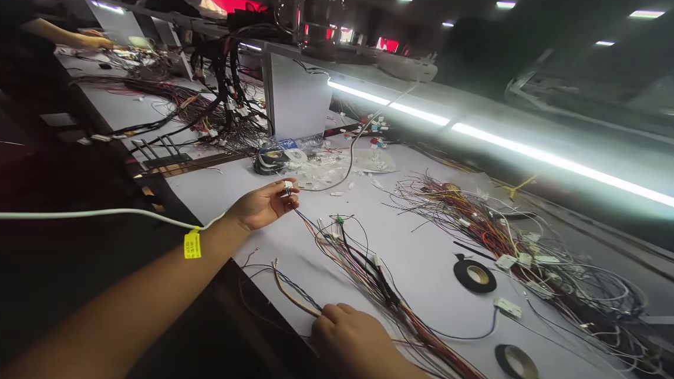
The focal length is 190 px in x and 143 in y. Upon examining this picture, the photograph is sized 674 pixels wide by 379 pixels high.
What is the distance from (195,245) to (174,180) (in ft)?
1.281

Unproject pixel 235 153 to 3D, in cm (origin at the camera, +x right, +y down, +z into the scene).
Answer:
(-32.9, -15.6, 58.8)

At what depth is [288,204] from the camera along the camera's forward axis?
0.369 metres

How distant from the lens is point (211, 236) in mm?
276

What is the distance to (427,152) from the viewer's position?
0.825 m

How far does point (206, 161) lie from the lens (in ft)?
1.791

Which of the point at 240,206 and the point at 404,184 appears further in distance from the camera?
the point at 404,184

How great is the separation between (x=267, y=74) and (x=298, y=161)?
0.994 feet

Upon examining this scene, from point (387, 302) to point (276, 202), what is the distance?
0.299 m

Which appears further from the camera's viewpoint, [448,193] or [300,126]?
[300,126]

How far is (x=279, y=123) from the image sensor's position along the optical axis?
583mm

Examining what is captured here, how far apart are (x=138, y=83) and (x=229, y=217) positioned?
1.190 metres

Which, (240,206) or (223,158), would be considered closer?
(240,206)

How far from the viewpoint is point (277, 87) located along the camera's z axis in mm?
477

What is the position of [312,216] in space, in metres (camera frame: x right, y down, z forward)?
(-0.058, 0.085, 0.449)

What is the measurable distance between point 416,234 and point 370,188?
0.662ft

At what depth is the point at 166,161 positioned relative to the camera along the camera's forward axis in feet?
1.680

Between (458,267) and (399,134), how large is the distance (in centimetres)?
72.1

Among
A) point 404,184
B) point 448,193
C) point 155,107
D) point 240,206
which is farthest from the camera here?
point 155,107

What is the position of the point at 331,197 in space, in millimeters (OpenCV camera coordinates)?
(-16, 27, 510)

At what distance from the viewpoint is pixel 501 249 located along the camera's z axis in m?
0.454

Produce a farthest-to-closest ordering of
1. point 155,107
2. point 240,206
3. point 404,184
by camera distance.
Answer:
1. point 155,107
2. point 404,184
3. point 240,206

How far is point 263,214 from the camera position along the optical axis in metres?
0.326
